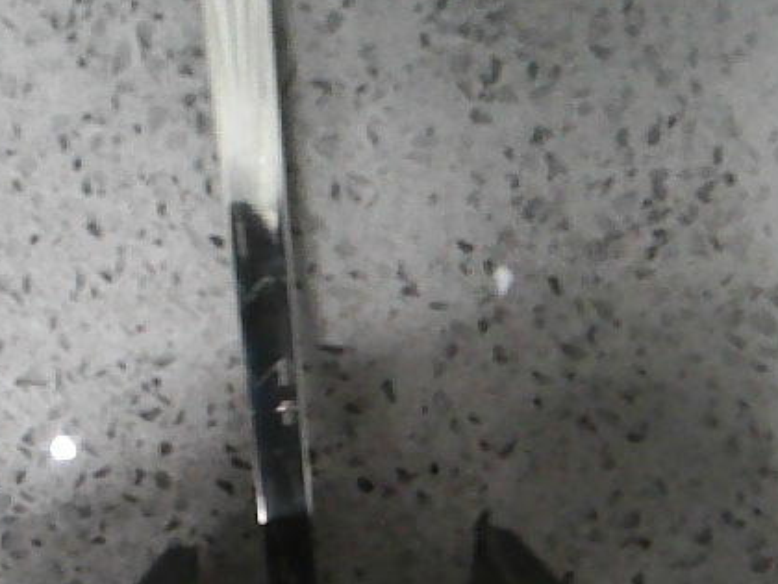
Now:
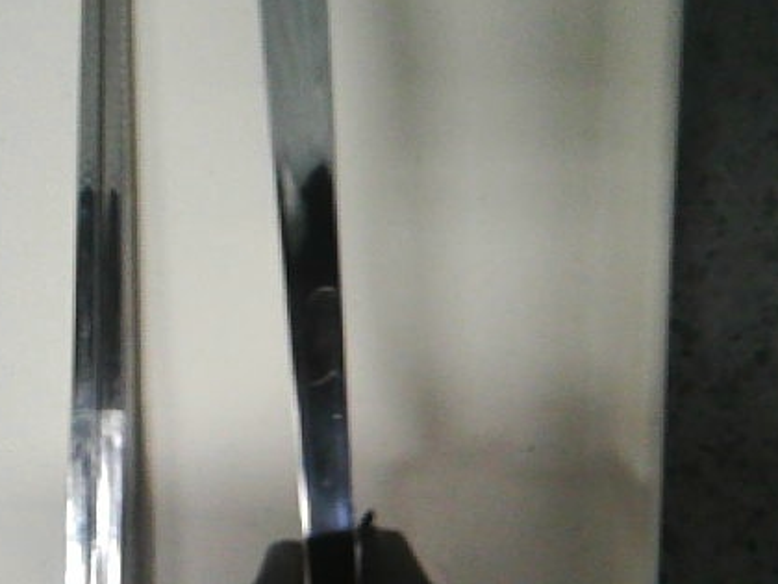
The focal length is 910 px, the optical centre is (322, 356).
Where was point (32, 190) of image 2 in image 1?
out of view
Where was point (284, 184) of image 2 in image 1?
moved
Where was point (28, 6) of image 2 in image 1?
out of view
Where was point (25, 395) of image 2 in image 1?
out of view
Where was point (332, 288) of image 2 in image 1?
moved
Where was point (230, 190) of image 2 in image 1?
out of view
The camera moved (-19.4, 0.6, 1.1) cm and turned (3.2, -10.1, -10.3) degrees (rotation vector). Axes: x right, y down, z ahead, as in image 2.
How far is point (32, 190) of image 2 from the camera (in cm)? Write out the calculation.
In image 1: out of view, so can't triangulate
Depth ≈ 15.4 cm
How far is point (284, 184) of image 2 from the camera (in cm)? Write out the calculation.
In image 1: it moved, so can't triangulate
Depth ≈ 10.0 cm
